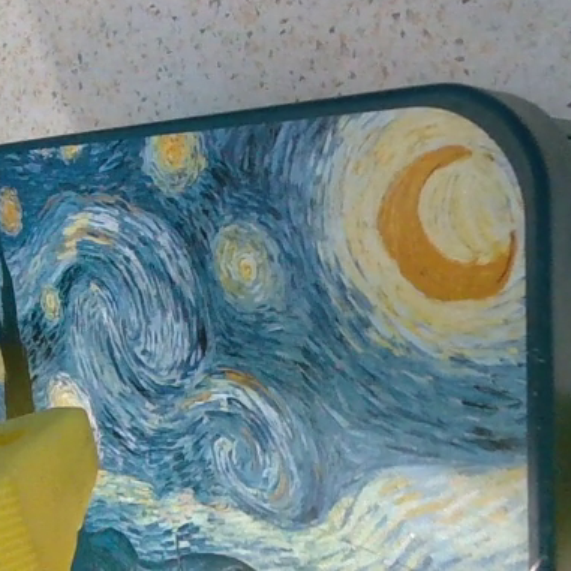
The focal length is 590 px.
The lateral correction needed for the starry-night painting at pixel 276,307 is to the left.
